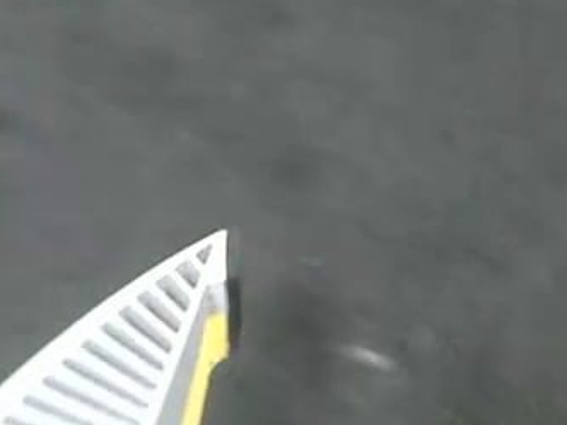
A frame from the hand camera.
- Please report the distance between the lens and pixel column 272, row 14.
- Approximately 184 millimeters.
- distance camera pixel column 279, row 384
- It's about 166 millimeters away.
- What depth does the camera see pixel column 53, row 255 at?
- Roughly 162 millimeters.
